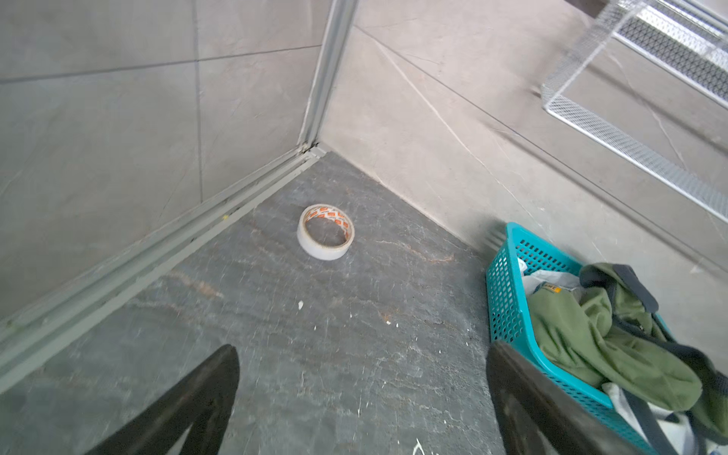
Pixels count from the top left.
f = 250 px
If the image is revealed gradually from the bottom up, which of the dark strap at <656, 436> or the tape roll at <327, 253> appears first?
[A] the tape roll
[B] the dark strap
B
Suppose the dark strap at <656, 436> is dragged straight away from the tape roll at <327, 253>. Which way does it move in the camera's view, right or left?
[A] right
[B] left
A
Project the centers of the tape roll at <327, 253> and the dark strap at <656, 436> onto the image's horizontal axis. Which end of the resulting interval, left or right, comes from the tape roll at <327, 253>?
[A] right
[B] left
B
Suppose the picture is drawn on a screen starting at its top row. Which shows up first, the dark strap at <656, 436> or the tape roll at <327, 253>?
[A] the dark strap
[B] the tape roll
B
